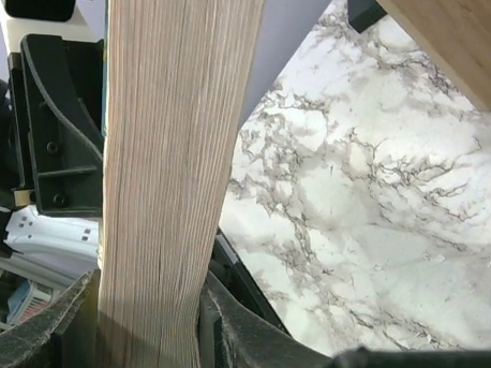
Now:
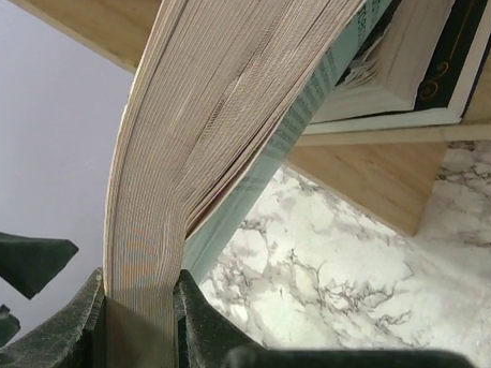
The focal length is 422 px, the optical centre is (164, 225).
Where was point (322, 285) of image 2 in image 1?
[376, 161]
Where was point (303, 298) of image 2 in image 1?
[354, 174]
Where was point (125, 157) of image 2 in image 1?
moved
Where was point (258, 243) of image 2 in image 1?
[319, 122]
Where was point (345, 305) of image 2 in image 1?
[397, 179]
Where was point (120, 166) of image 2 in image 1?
moved
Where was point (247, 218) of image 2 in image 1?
[311, 99]
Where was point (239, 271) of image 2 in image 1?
[292, 150]
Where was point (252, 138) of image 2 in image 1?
moved
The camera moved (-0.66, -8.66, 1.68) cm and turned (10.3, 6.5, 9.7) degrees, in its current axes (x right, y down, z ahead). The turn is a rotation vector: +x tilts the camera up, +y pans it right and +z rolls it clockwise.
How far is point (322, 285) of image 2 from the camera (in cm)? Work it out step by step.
Match in image 1: (376, 161)
Lens distortion: small
Corrected for the turn = (376, 161) rotated by (-10.3, -6.5, -9.7) degrees = (310, 210)
Parallax in y = 210 - 285 = -75 px
Pixels from centre = 210 - 225 = -15 px
Depth = (focal length * move down - pixels from centre * move ahead) / parallax = (422 * (-8.66) - (-15) * 1.68) / (-75) = (-3654.52 - (-25.2)) / (-75) = -3629.32 / (-75) = 48.4 cm
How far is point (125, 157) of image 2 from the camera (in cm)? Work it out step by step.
Match in image 1: it moved, so can't triangulate
Depth ≈ 10.1 cm
